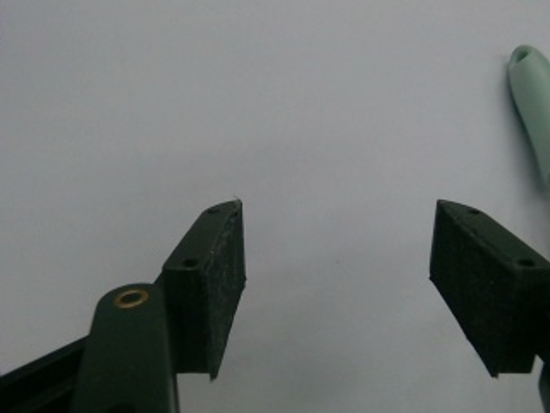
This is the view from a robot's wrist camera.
[request] Check which of the point at [418, 49] and the point at [537, 319] is farther from the camera.
[reply] The point at [418, 49].
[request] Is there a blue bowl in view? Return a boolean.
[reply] False
[request] For this image, determine the depth of the mint-green handle. Give it in millimeters.
[reply] 184 mm.
